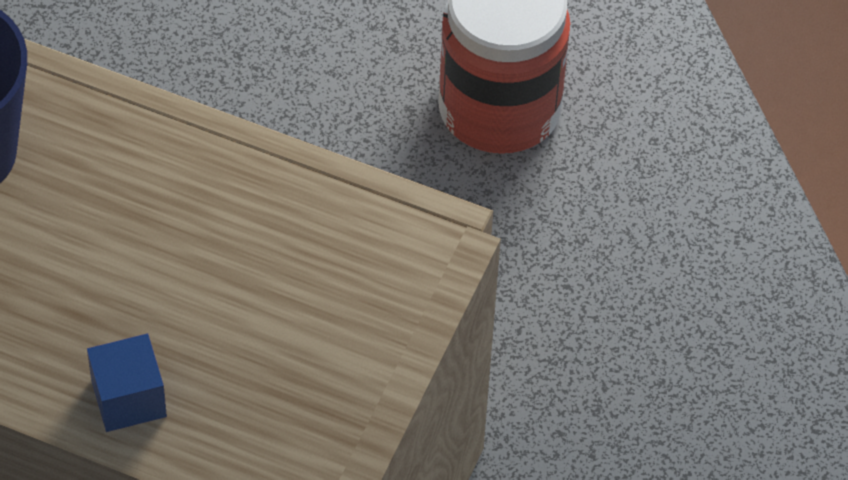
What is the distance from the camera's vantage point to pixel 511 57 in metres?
1.655

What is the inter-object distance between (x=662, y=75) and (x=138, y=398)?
0.509 m

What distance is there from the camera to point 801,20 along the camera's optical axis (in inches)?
107.30

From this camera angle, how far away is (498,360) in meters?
1.659

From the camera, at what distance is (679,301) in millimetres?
1683

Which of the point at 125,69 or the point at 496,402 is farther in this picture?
the point at 125,69

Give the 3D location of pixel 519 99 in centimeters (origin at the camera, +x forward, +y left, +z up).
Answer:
(168.5, -5.4, 7.9)

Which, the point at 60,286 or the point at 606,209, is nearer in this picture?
the point at 60,286

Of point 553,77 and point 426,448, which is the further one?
point 553,77

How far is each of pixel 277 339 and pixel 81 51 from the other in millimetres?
405

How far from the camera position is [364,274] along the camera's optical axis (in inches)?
56.74

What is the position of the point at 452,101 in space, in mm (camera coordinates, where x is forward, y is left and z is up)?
(1710, -16, 79)

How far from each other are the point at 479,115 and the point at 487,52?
0.187 ft

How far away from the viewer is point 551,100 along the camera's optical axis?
1.706 meters

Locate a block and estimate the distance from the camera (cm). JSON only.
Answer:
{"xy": [127, 382], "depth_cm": 137.2}

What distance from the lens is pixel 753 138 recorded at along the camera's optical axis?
1745mm

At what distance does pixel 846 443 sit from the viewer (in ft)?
5.365

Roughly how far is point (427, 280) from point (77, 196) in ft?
0.581
